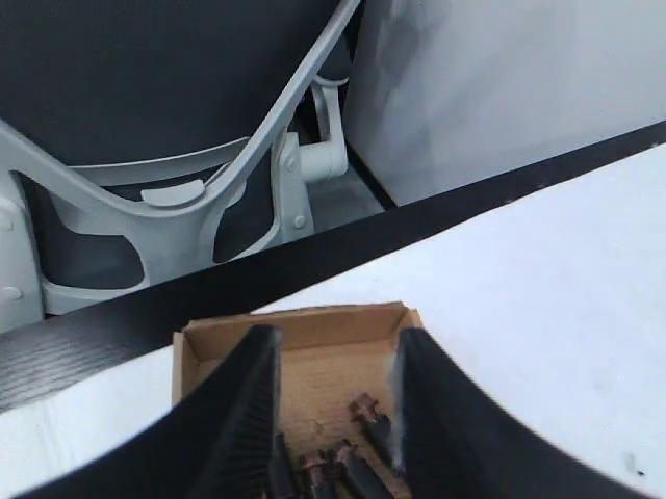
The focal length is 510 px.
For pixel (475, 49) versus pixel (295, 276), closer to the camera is pixel (295, 276).
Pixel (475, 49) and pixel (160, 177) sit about 0.697 m from each other.
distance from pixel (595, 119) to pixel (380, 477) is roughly 0.732 m
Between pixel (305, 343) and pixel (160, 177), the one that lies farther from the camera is pixel (160, 177).
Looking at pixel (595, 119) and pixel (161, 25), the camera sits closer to pixel (161, 25).
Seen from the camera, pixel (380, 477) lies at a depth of 0.309 m.
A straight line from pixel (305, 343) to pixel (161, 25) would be 0.302 m long.
